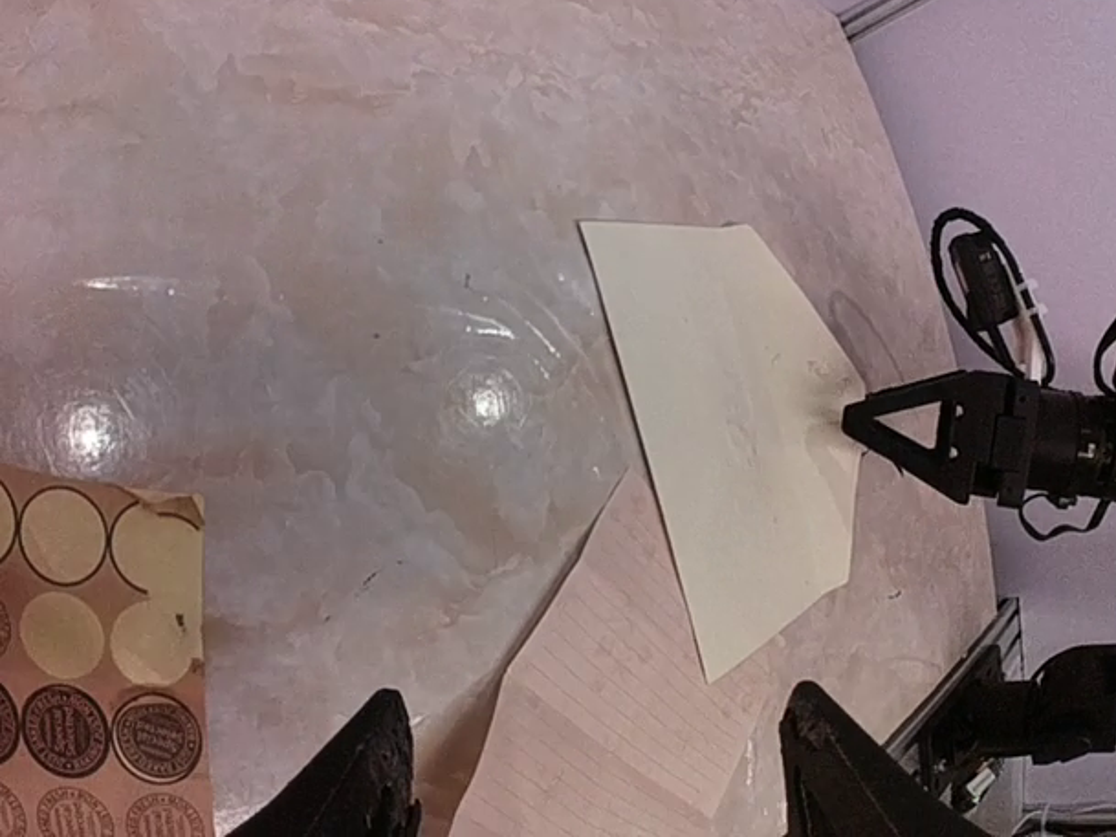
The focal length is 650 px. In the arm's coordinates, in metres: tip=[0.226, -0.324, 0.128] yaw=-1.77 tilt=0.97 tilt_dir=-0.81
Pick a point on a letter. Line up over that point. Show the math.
Letter: at (614, 728)
Where the gripper would land: (349, 650)
Error right in the picture ≈ 0.109 m
Error up in the picture ≈ -0.038 m
Picture right, in the arm's axes = (cos(yaw), sin(yaw)) = (cos(-1.77), sin(-1.77)) = (-0.198, -0.980)
Picture up, in the arm's axes = (-sin(yaw), cos(yaw)) = (0.980, -0.198)
Move = error right × picture right + error up × picture up = 0.109 × (-0.198, -0.980) + (-0.038) × (0.980, -0.198) = (-0.059, -0.099) m
New position = tip + move = (0.226, -0.324) + (-0.059, -0.099) = (0.167, -0.423) m
Length of the move = √((-0.059)² + (-0.099)²) = 0.115 m
Lined up before moving (within 0.02 m)? 0.115 ≥ 0.02, so no
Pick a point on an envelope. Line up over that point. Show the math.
Envelope: at (724, 434)
Where the gripper would land: (349, 650)
Error right in the picture ≈ 0.181 m
Error up in the picture ≈ 0.093 m
Picture right, in the arm's axes = (cos(yaw), sin(yaw)) = (cos(-1.77), sin(-1.77)) = (-0.198, -0.980)
Picture up, in the arm's axes = (-sin(yaw), cos(yaw)) = (0.980, -0.198)
Move = error right × picture right + error up × picture up = 0.181 × (-0.198, -0.980) + 0.093 × (0.980, -0.198) = (0.055, -0.196) m
New position = tip + move = (0.226, -0.324) + (0.055, -0.196) = (0.281, -0.520) m
Length of the move = √(0.055² + (-0.196)²) = 0.204 m
Lined up before moving (within 0.02 m)? 0.204 ≥ 0.02, so no
